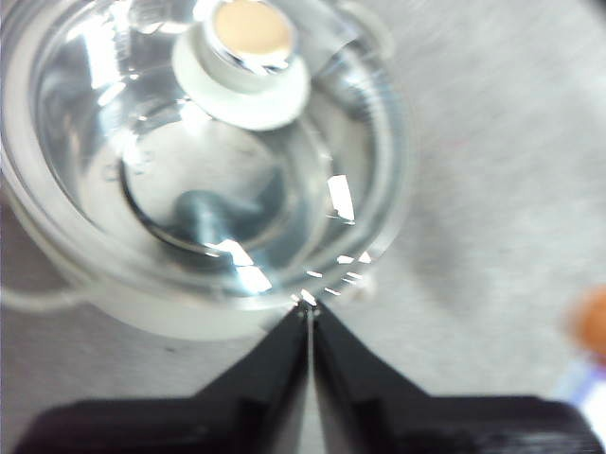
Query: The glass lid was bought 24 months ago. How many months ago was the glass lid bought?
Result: The glass lid was bought 24 months ago.
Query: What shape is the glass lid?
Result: Round and slightly domed
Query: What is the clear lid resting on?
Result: The clear lid is resting on top of a pale pot or bowl.
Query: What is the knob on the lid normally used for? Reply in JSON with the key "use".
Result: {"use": "gripping the lid to lift it or put it back"}
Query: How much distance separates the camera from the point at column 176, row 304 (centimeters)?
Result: 21.6
